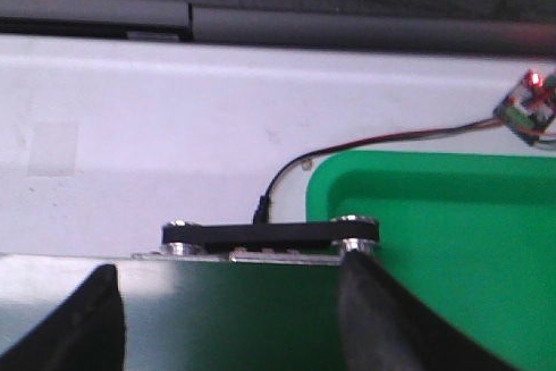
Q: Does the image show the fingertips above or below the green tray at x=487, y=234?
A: below
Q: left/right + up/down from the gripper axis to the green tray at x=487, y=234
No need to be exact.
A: right: 17 centimeters; down: 11 centimeters
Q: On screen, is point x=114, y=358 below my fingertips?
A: yes
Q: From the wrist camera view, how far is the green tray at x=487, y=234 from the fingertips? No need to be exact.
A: 29 centimeters
